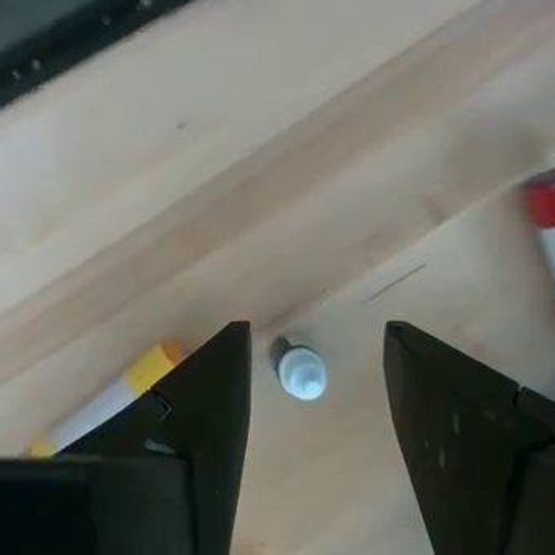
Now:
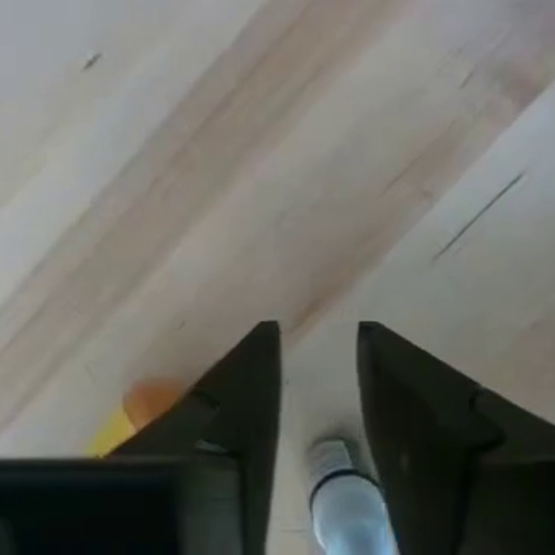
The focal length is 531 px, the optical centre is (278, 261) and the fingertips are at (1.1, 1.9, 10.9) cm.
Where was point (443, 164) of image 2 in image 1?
[385, 246]
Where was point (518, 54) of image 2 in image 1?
[439, 193]
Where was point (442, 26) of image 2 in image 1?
[400, 164]
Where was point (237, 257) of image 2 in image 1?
[243, 273]
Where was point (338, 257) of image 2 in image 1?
[306, 288]
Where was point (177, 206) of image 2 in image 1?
[212, 232]
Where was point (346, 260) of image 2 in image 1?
[310, 291]
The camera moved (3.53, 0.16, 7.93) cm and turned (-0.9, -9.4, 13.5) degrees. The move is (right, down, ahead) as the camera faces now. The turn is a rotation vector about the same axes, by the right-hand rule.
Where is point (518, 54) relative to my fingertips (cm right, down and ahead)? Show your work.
Match in image 1: (439, 193)
Lens distortion: small
Without the rotation = (439, 193) rotated by (0.9, 9.4, -13.5) degrees = (516, 131)
Parallax in y = 131 - 54 = 77 px
Pixels from centre = 131 - 261 = -130 px
Depth = (focal length · move down - pixels from centre · move ahead) / parallax = (531 · 0.16 - (-130) · 7.93) / 77 = (84.96 - (-1030.9)) / 77 = 1115.86 / 77 = 14.5 cm
Right of the camera = (x - centre x) · depth / focal length = (518 - 278) · 14.5 / 531 = 6.6 cm
Down from the camera = (y - centre y) · depth / focal length = (54 - 261) · 14.5 / 531 = -5.7 cm
From the fingertips = (right, down, depth) - fingertips = (6.6, -5.7, 14.5) - (1.1, 1.9, 10.9) = (5.5, -7.6, 3.6) cm
Between the fingers? no
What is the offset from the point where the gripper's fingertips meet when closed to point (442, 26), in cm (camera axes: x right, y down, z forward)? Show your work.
Match in image 1: (400, 164)
Lens distortion: small
Without the rotation = (400, 164) rotated by (0.9, 9.4, -13.5) degrees = (467, 113)
Parallax in y = 113 - 26 = 87 px
Pixels from centre = 113 - 261 = -148 px
Depth = (focal length · move down - pixels from centre · move ahead) / parallax = (531 · 0.16 - (-148) · 7.93) / 87 = (84.96 - (-1173.64)) / 87 = 1258.6 / 87 = 14.5 cm
Right of the camera = (x - centre x) · depth / focal length = (442 - 278) · 14.5 / 531 = 4.5 cm
Down from the camera = (y - centre y) · depth / focal length = (26 - 261) · 14.5 / 531 = -6.4 cm
From the fingertips = (right, down, depth) - fingertips = (4.5, -6.4, 14.5) - (1.1, 1.9, 10.9) = (3.4, -8.3, 3.6) cm
Between the fingers? no
